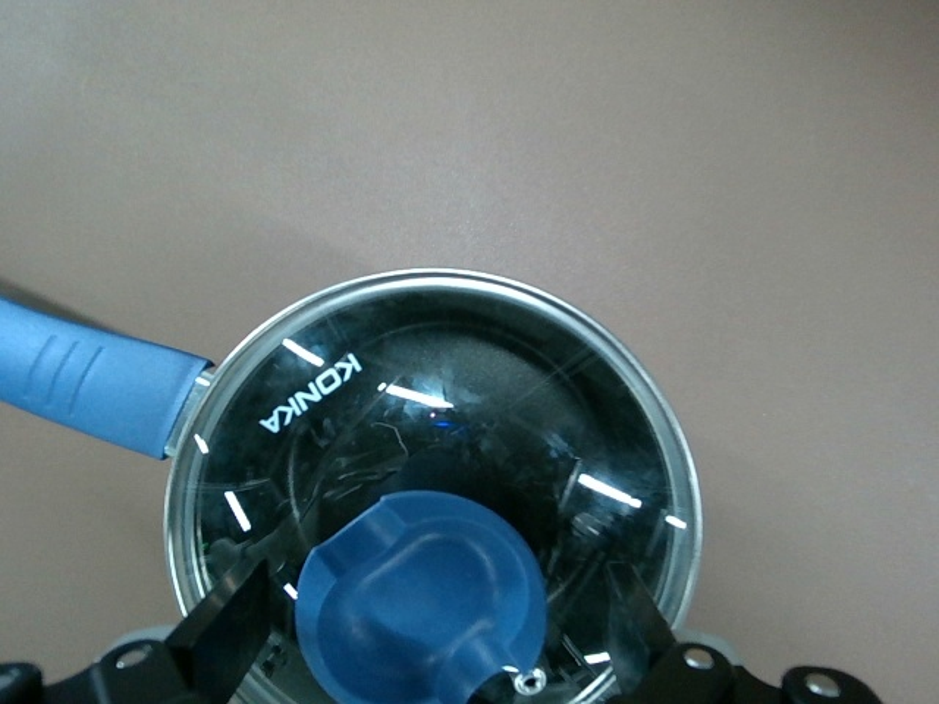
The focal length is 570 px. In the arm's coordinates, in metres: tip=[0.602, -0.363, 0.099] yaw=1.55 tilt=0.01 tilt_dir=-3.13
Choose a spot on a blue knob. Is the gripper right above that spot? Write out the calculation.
Blue knob: at (421, 600)
Spot straight below the gripper: (438, 573)
Error right in the image ≈ -0.002 m
Error up in the image ≈ 0.005 m (measured parallel to the ground, though from here the point appears below the landing spot)
Image right, in the arm's axes = (cos(yaw), sin(yaw)) = (cos(1.55), sin(1.55)) = (0.021, 1.000)
Image up, in the arm's axes = (-sin(yaw), cos(yaw)) = (-1.000, 0.021)
Move = error right * image right + error up * image up = -0.002 * (0.021, 1.000) + 0.005 * (-1.000, 0.021) = (-0.005, -0.002) m
Goal = tip + move = (0.602, -0.363) + (-0.005, -0.002) = (0.597, -0.365) m
Distance to move = sqrt((-0.005)^2 + (-0.002)^2) = 0.005 m
Lined up (within 0.02 m)? 0.005 < 0.02, so yes
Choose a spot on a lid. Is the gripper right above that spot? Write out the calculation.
Lid: at (464, 385)
Spot straight below the gripper: (438, 573)
Error right in the image ≈ 0.008 m
Error up in the image ≈ 0.051 m
Image right, in the arm's axes = (cos(yaw), sin(yaw)) = (cos(1.55), sin(1.55)) = (0.021, 1.000)
Image up, in the arm's axes = (-sin(yaw), cos(yaw)) = (-1.000, 0.021)
Move = error right * image right + error up * image up = 0.008 * (0.021, 1.000) + 0.051 * (-1.000, 0.021) = (-0.051, 0.009) m
Goal = tip + move = (0.602, -0.363) + (-0.051, 0.009) = (0.551, -0.354) m
Distance to move = sqrt((-0.051)^2 + 0.009^2) = 0.052 m
Lined up (within 0.02 m)? 0.052 >= 0.02, so no
